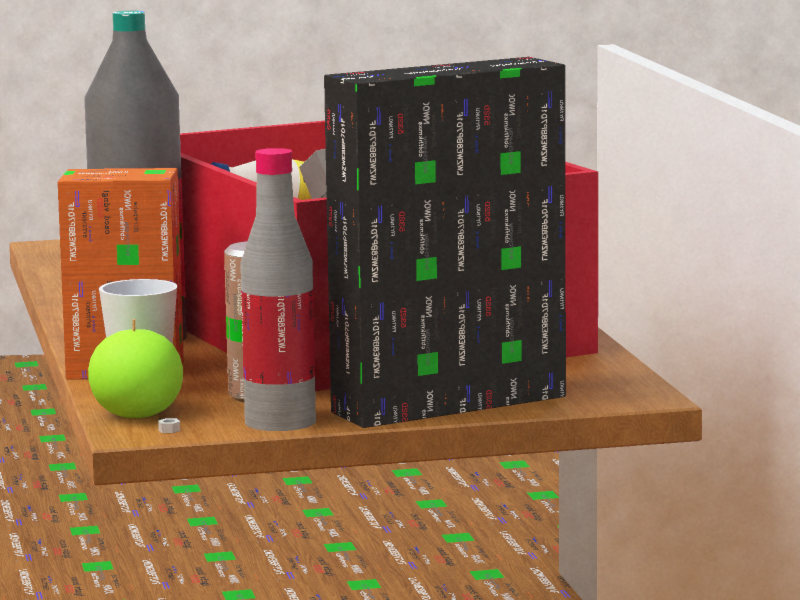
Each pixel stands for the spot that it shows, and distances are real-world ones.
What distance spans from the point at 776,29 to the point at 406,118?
10.166 ft

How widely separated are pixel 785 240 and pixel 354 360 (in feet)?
1.706

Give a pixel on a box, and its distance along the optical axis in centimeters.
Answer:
(114, 247), 247.1 centimeters

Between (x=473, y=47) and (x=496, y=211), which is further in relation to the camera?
(x=473, y=47)

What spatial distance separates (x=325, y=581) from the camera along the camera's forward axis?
399.6 cm

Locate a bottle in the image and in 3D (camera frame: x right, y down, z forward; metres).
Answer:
(277,306), at (-0.101, 0.005, 2.295)

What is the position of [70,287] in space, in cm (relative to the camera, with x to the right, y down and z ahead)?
(-29.4, -1.1, 248.0)

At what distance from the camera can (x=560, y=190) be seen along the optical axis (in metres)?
2.371

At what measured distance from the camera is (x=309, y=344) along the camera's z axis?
2.319 meters

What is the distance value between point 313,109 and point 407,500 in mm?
1139

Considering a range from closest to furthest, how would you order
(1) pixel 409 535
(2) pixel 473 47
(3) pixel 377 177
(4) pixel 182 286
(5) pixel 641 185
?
(3) pixel 377 177 → (4) pixel 182 286 → (5) pixel 641 185 → (1) pixel 409 535 → (2) pixel 473 47

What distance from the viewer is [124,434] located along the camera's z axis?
7.598ft

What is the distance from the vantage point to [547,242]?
2.375 metres

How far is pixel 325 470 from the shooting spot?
14.937 feet

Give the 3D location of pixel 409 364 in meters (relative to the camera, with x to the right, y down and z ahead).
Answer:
(0.008, 0.054, 2.333)

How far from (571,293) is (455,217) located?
25.0cm

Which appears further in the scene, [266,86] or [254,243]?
[266,86]

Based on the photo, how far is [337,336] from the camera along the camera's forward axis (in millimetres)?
2345

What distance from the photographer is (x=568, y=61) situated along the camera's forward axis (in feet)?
17.320
